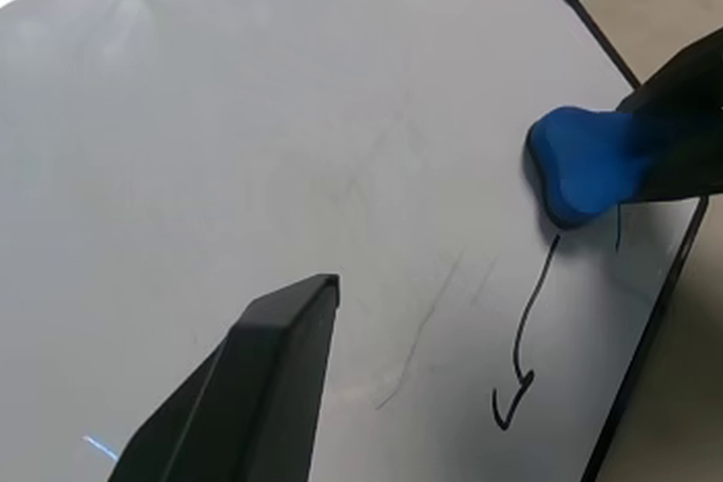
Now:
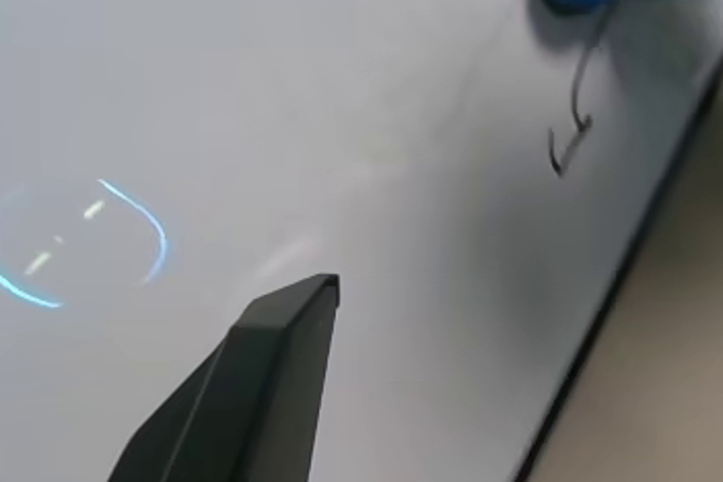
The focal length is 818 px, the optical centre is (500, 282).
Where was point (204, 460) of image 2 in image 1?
on the gripper
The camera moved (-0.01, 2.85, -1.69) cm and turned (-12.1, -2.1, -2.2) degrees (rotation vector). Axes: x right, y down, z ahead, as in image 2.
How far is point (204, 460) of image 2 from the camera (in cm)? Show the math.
In image 1: it moves with the camera, so can't triangulate
Estimated depth ≈ 8.0 cm
